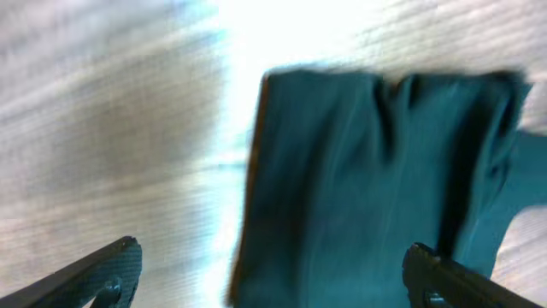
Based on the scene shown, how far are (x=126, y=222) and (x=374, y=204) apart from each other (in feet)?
0.594

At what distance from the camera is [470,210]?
229mm

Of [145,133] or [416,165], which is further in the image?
[416,165]

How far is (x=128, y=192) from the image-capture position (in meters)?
0.180

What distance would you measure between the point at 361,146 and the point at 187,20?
0.455 feet

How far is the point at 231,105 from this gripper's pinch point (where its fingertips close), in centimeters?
10.5

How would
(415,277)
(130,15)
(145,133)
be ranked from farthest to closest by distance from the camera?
(145,133), (130,15), (415,277)

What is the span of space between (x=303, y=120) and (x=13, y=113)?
0.167 meters

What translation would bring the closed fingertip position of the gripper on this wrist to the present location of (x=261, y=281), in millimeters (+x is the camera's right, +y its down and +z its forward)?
(-10, 68, 126)

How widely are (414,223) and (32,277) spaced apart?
0.942ft

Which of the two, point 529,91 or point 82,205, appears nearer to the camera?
point 82,205

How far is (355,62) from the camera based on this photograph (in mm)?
179

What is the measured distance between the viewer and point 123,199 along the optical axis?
18.1 centimetres

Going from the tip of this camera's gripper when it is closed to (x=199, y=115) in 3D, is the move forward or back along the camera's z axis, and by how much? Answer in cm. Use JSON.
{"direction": "forward", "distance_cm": 7.7}

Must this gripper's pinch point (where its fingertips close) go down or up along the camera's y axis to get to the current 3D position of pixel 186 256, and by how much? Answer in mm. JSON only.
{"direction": "down", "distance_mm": 41}

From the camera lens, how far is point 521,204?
24.4cm

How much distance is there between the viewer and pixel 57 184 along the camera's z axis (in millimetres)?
170

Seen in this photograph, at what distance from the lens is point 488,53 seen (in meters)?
0.195

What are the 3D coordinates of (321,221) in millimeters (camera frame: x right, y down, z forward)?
(36, 50, 211)

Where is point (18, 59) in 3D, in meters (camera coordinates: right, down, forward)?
(-0.135, -0.050, 0.145)

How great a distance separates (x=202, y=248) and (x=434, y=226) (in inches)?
7.64

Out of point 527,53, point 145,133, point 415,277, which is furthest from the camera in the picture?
point 527,53

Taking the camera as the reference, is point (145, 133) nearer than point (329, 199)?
Yes

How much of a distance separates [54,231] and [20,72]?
10.0 cm

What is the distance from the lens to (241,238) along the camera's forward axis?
0.208m

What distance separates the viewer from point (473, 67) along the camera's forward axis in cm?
19.7

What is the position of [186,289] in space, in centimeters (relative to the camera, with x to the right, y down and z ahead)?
(-6.8, 10.4, 21.4)
